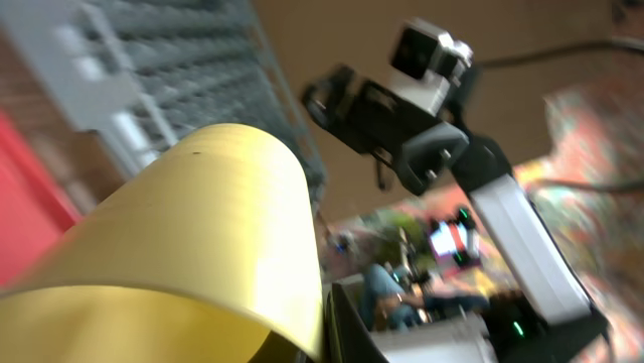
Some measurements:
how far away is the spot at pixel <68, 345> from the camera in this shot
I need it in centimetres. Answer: 8.6 cm
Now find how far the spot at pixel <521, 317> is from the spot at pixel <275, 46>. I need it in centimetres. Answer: 74.7 cm
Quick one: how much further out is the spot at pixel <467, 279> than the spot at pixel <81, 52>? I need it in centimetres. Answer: 200.8 cm
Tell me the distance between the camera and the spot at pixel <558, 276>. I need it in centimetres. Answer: 36.0 cm
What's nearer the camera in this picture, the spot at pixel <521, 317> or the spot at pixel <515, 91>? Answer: the spot at pixel <521, 317>
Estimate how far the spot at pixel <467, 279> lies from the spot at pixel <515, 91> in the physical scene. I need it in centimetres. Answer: 189.8 cm
